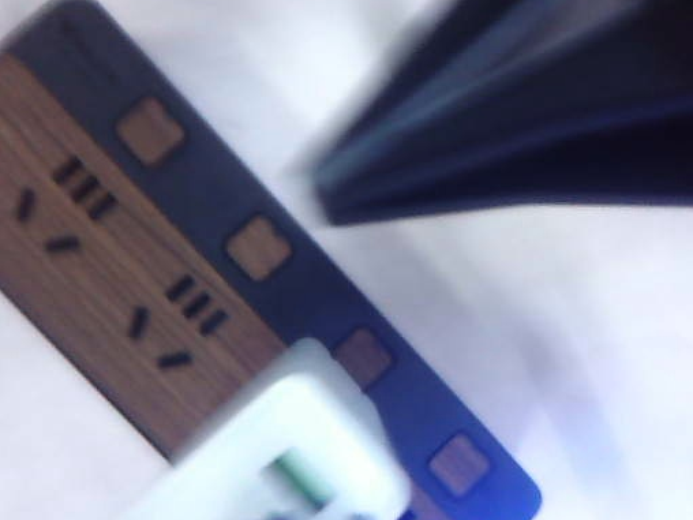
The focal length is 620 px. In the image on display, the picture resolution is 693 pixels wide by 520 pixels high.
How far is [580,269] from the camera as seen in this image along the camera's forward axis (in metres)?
0.220

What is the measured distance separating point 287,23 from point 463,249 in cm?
9.8

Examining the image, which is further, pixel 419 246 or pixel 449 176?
pixel 419 246

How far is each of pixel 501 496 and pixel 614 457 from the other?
0.198ft

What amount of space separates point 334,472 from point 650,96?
0.248 feet

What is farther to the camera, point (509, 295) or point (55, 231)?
point (509, 295)

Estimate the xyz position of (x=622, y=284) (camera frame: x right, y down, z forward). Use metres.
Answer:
(0.101, 0.009, 0.222)

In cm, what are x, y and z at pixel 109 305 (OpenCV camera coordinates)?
(-6.5, 1.2, 17.5)

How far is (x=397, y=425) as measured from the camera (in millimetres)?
181

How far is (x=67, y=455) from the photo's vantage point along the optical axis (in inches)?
7.96

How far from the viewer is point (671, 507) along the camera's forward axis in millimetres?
220

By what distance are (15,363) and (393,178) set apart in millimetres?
167

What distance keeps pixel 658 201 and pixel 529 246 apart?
4.40 inches

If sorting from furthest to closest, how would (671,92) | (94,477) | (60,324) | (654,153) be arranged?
(94,477)
(60,324)
(654,153)
(671,92)

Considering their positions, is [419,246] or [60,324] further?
[419,246]

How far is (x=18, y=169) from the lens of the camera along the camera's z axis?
0.572 ft

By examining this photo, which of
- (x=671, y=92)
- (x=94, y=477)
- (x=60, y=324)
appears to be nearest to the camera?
(x=671, y=92)

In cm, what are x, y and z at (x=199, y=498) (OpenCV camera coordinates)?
(-2.6, 4.2, 11.0)

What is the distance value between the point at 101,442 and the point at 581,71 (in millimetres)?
184

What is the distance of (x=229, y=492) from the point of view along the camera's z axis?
0.359 ft

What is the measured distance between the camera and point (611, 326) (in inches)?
8.68

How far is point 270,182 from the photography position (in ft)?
0.693

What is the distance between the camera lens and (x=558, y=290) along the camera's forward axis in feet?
0.719
